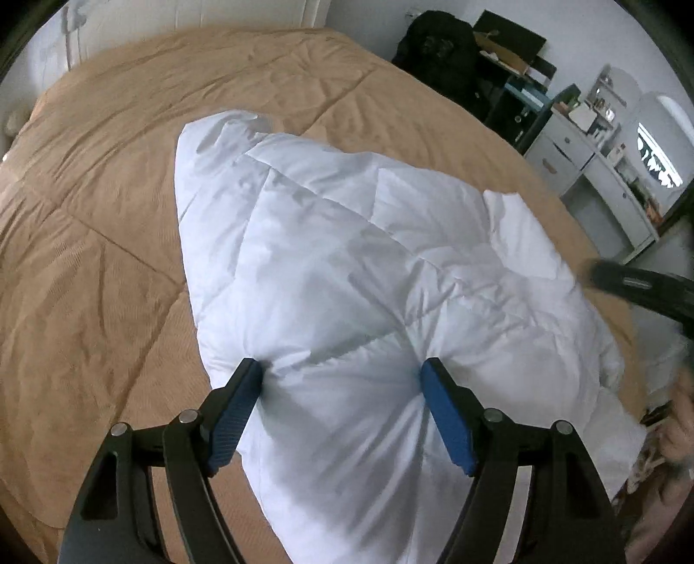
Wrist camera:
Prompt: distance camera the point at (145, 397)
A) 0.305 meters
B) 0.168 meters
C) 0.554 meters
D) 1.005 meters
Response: B

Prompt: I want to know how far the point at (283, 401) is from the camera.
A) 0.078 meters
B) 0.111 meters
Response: B

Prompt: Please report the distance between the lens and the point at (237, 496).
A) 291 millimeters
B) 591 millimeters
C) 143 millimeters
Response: C

